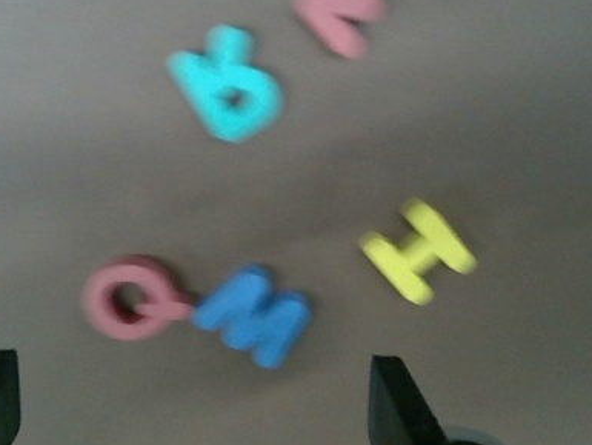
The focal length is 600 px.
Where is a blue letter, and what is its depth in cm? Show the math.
Location: (263, 322)
Opposite edges: (219, 290), (296, 341)
Size in pixels = √((296 − 219)² + (341 − 290)²) = 92 px
Actual size ≈ 3.7 cm
Distance = focal length × actual size / size in pixels = 600 × 3.7 / 92 = 24.1 cm
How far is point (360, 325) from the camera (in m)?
0.240
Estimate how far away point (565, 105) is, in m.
0.216
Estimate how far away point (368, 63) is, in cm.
21.0
